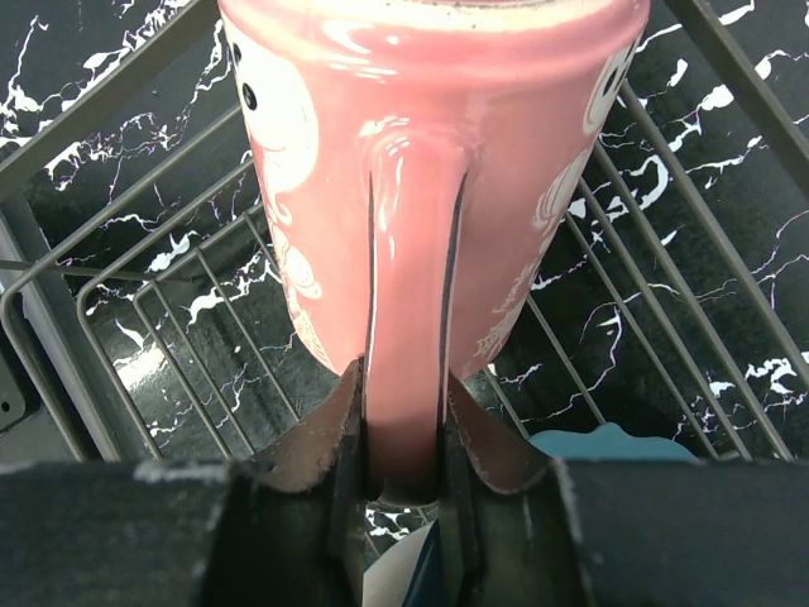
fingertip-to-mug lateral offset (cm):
right by 0.4
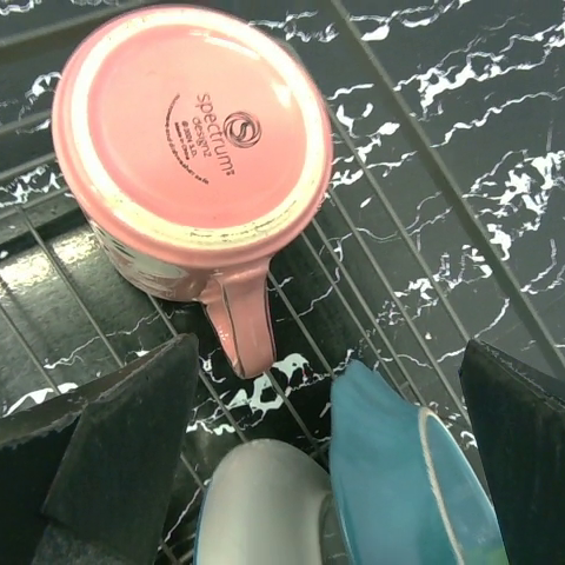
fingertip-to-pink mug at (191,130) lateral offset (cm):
left by 4.1
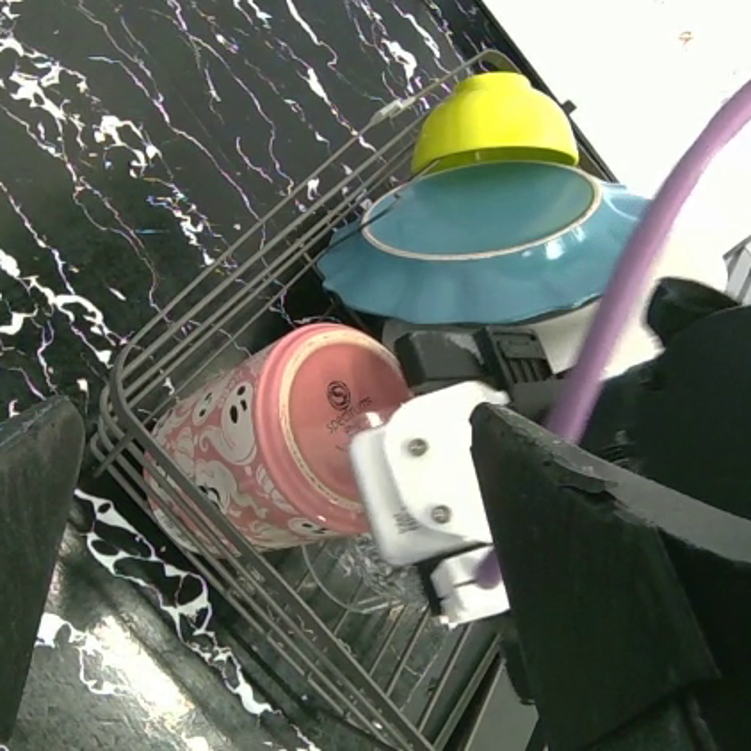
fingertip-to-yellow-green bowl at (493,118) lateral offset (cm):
right by 13.1
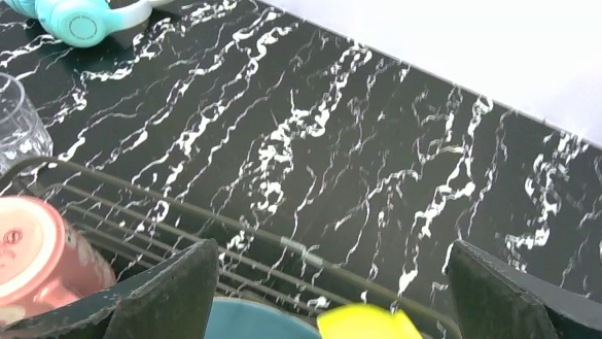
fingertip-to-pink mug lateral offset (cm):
left by 19.4
